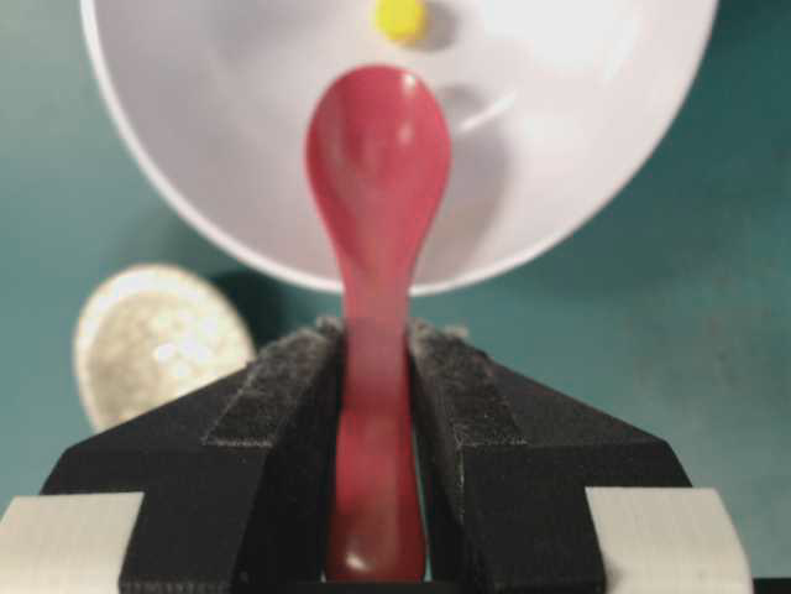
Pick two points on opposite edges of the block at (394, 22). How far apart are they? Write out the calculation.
Actual size ≈ 1.4 cm
Endpoints: (376, 22), (427, 22)
Apparent size = 427 − 376 = 51 px
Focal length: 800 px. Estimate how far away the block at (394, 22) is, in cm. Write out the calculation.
Depth = focal length × actual size ÷ apparent size = 800 × 1.4 ÷ 51 = 22.0 cm
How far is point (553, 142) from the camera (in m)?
0.215
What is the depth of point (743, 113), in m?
0.238
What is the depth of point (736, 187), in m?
0.243
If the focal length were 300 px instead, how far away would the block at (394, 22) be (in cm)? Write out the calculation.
Depth = focal length × actual size ÷ apparent size = 300 × 1.4 ÷ 51 = 8.2 cm
